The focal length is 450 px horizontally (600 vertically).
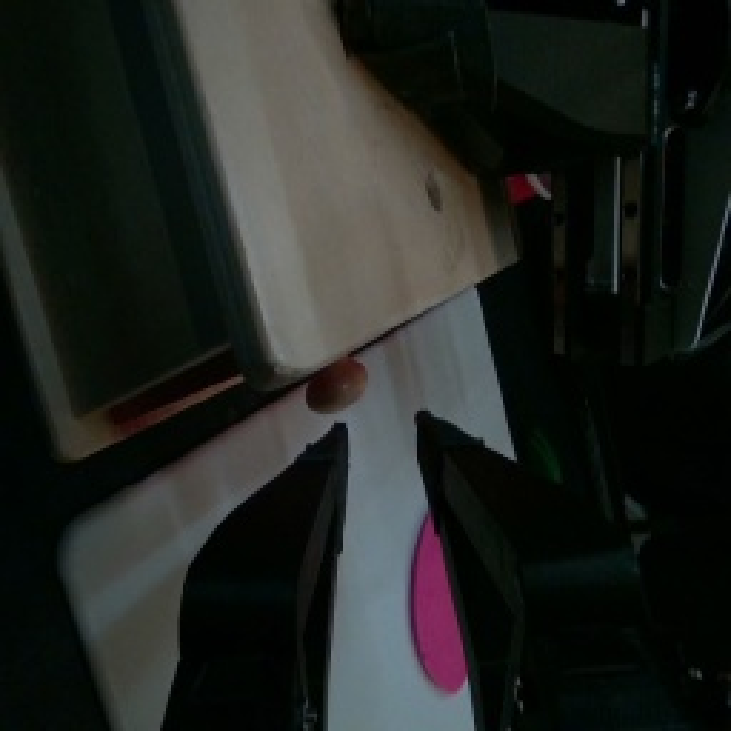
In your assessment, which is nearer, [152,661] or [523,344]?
[152,661]

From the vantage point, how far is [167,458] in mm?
166

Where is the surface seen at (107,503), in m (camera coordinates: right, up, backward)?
(-0.085, -0.034, -0.145)

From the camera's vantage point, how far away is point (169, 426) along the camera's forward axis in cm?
16.8

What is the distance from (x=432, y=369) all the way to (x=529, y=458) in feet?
0.453

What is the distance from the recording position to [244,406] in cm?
19.3

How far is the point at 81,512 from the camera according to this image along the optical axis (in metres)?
0.143

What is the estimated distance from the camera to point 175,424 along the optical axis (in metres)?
0.169

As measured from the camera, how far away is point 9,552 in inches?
5.09

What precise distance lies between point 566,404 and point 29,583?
1.517ft

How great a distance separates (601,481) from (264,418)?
1.419 feet

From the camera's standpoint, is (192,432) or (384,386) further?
(384,386)

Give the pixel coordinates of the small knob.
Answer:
(341, 381)

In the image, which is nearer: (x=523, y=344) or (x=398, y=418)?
(x=398, y=418)

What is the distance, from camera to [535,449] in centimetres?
38.0

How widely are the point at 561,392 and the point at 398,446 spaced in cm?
28.2

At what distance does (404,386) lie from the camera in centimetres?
26.7

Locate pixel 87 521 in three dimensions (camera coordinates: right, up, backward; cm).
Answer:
(-8.8, -3.7, -14.0)
